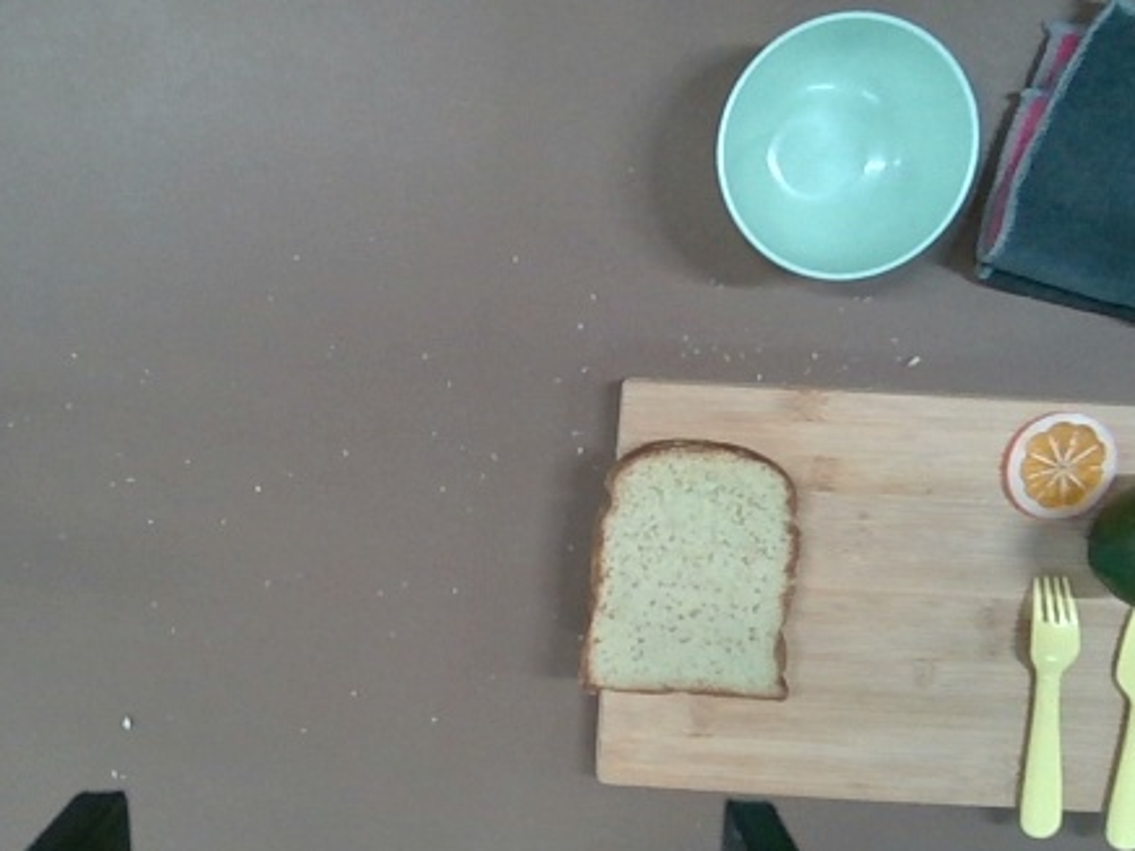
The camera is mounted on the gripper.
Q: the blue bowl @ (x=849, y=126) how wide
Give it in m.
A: 0.118
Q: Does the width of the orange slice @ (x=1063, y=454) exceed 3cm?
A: yes
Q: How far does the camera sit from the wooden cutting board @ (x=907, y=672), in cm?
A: 56.3
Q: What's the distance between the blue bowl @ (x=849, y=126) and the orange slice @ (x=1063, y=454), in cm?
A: 20.5
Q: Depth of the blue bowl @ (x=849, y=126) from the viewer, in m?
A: 0.497
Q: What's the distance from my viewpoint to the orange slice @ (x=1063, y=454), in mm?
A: 525
